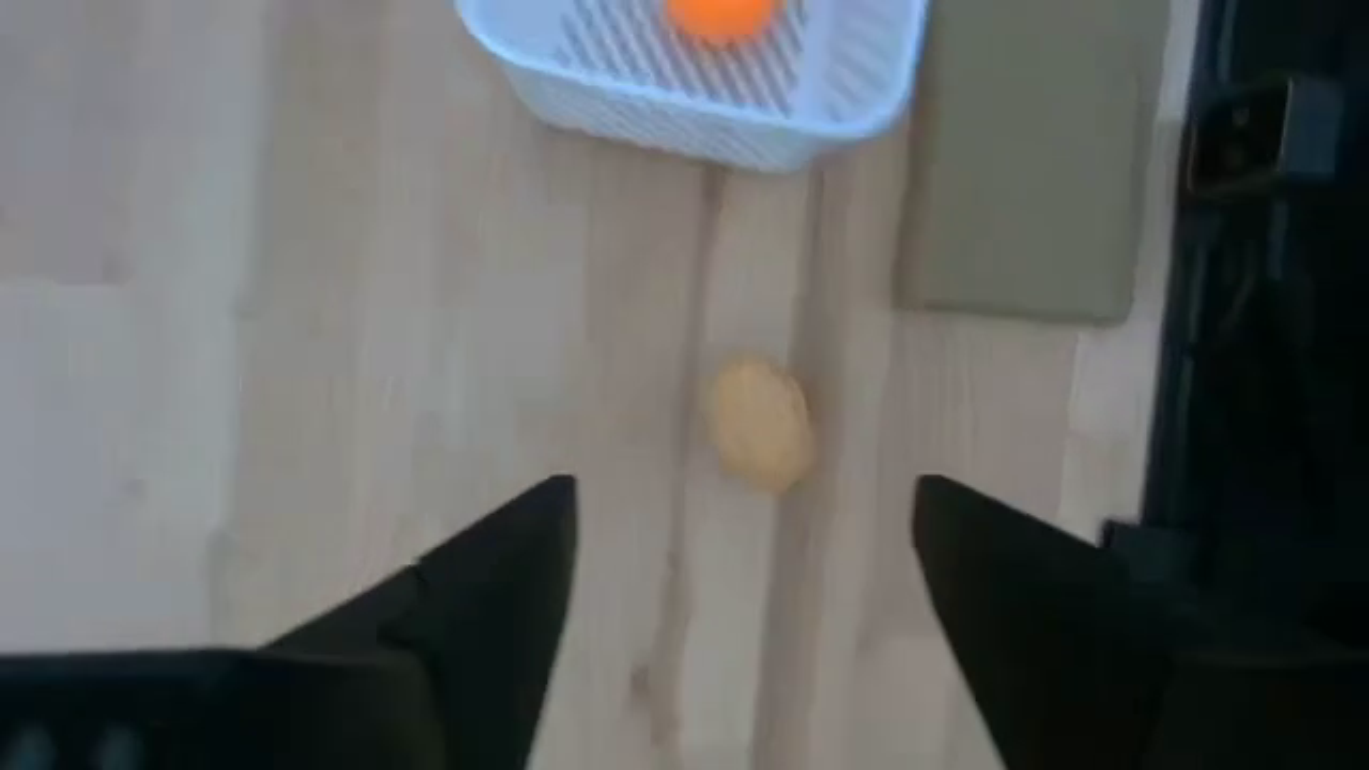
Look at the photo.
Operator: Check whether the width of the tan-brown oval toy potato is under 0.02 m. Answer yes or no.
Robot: no
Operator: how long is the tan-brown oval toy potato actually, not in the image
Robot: 0.060 m
